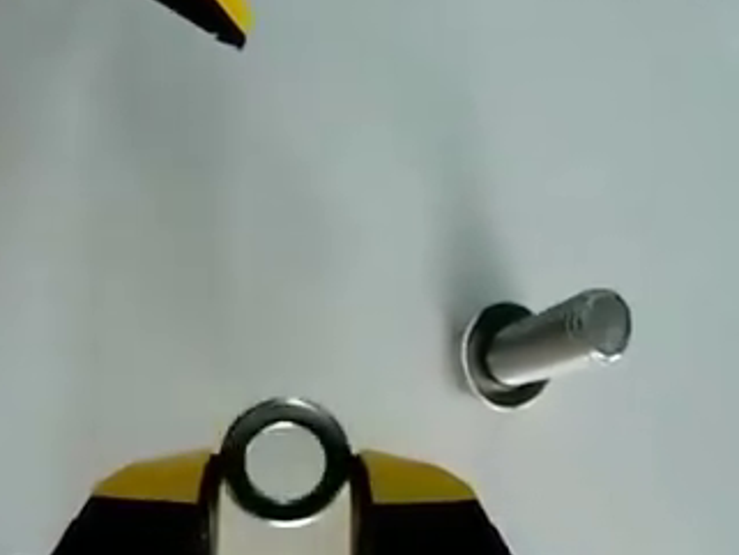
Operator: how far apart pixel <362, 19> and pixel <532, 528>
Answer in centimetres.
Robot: ~22.1 centimetres
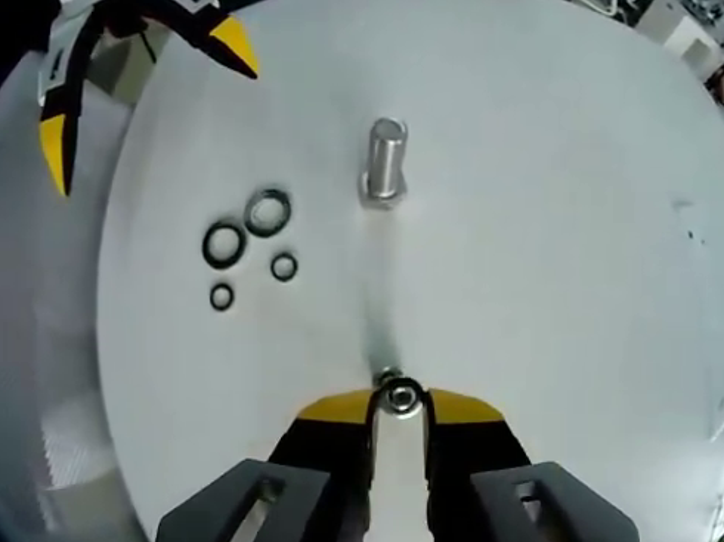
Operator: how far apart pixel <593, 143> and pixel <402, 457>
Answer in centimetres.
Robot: ~31.9 centimetres
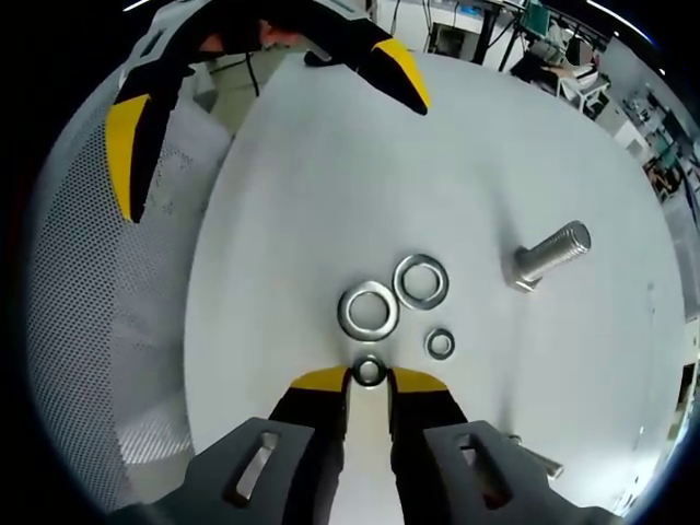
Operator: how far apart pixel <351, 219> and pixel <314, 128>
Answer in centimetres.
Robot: ~10.7 centimetres
